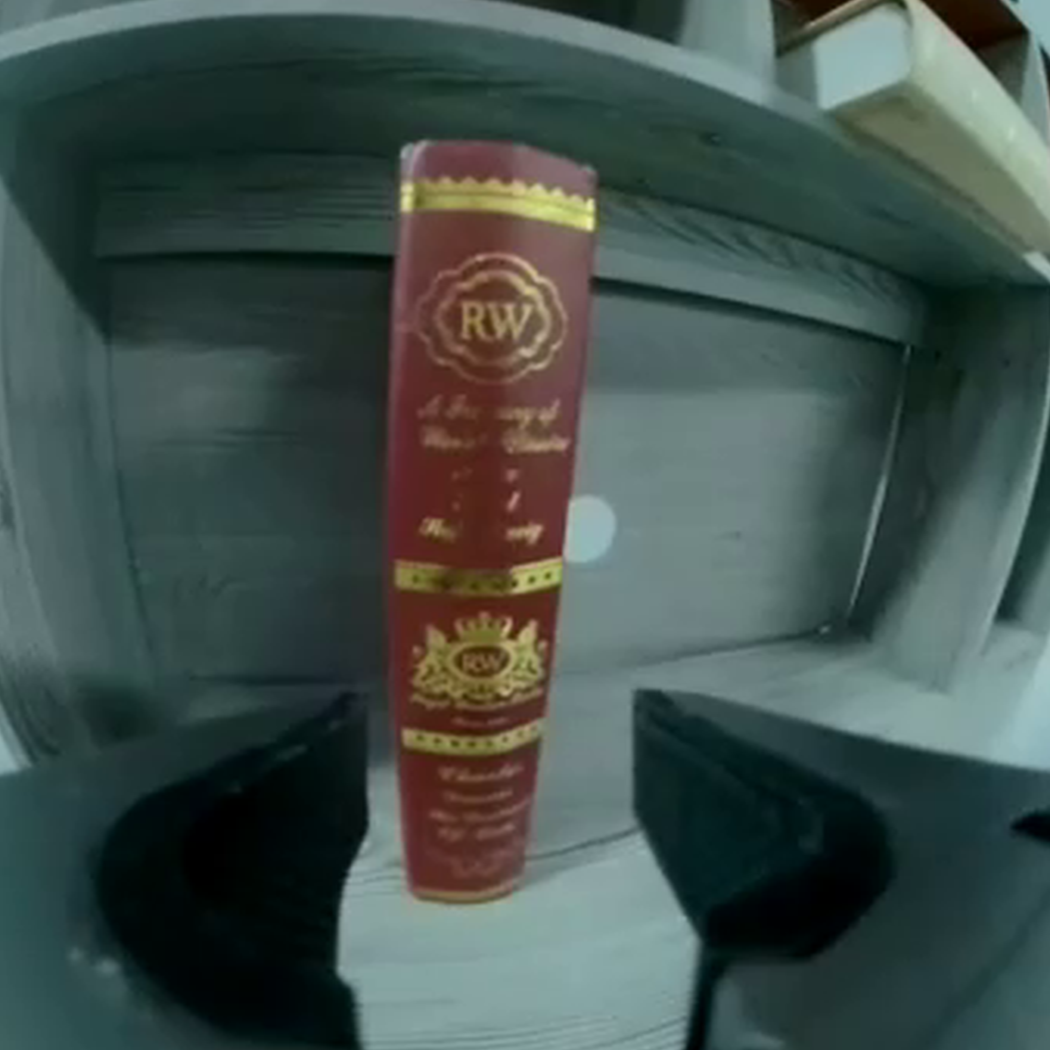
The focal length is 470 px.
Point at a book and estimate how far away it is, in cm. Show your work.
Pixel: (492, 514)
Edges: (386, 515), (563, 528)
Size in the image = √((563 - 386)² + (528 - 515)²) = 177 px
Actual size ≈ 4.7 cm
Depth = focal length · actual size / size in the image = 470 · 4.7 / 177 = 12.5 cm
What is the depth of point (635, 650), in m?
0.345
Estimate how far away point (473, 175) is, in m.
0.097
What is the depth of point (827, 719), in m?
0.271
